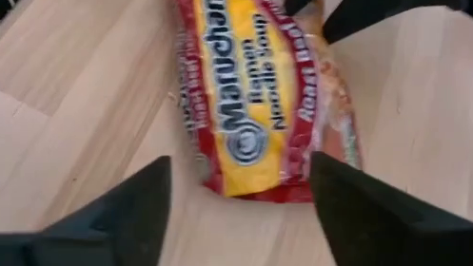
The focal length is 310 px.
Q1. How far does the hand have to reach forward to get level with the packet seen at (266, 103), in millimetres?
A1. 64 mm.

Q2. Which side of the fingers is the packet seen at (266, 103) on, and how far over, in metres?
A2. 0.020 m to the right.

